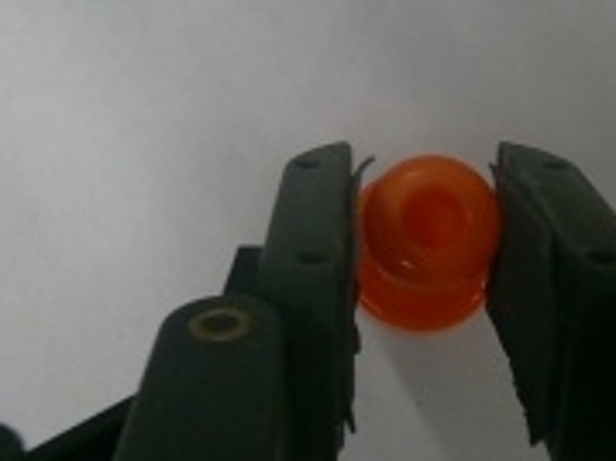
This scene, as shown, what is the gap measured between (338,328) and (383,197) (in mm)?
26

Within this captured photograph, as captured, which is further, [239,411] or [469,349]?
[469,349]

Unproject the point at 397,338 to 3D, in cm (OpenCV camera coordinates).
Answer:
(1.6, 1.9, 13.1)

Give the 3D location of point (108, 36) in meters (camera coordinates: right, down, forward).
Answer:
(-0.037, -0.037, 0.142)

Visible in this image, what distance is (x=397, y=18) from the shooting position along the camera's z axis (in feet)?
0.457

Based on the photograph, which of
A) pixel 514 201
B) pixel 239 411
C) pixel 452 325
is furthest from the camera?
pixel 452 325

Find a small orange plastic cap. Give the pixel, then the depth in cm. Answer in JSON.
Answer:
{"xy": [428, 242], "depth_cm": 9.8}

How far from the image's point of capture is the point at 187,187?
0.137 metres

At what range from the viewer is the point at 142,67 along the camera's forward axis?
14.1 cm

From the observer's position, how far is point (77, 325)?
0.135 m

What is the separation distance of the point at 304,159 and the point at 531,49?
0.056 meters

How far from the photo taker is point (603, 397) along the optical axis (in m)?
0.077

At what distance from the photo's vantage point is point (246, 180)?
0.137 meters

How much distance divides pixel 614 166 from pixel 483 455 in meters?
0.057

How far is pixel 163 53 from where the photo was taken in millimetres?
141

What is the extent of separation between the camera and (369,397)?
0.427ft

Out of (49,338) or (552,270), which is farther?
(49,338)
